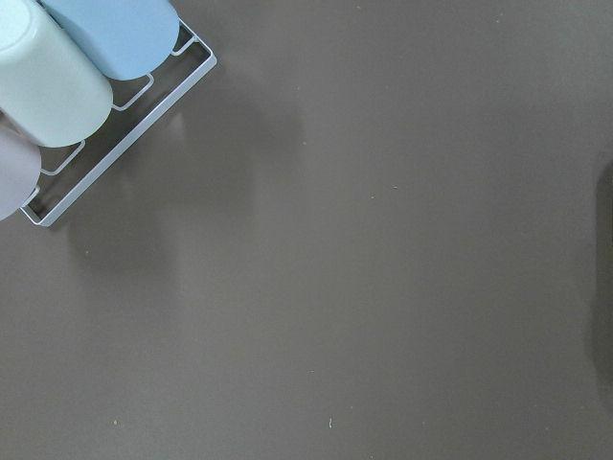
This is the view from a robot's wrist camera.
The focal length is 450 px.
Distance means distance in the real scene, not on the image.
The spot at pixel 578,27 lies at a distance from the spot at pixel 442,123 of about 148 mm.
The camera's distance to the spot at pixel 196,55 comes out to 421 mm.
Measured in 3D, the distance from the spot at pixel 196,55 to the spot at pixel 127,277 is 217 mm.
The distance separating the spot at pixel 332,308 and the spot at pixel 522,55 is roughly 278 mm.
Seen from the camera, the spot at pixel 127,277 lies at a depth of 403 mm.
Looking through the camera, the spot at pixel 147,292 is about 400 mm away.
